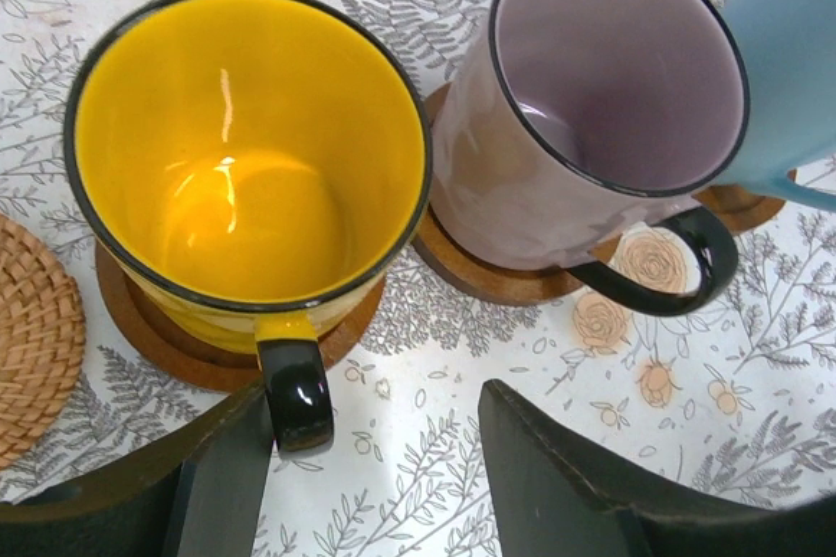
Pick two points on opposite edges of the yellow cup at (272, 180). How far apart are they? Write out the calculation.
True size ≈ 8.8 cm
Edge pixels: (129, 14), (367, 290)
Size in pixels = √((367 - 129)² + (290 - 14)²) = 364 px
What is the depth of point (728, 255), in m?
0.172
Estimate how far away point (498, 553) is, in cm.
22.2
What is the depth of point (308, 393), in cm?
13.7
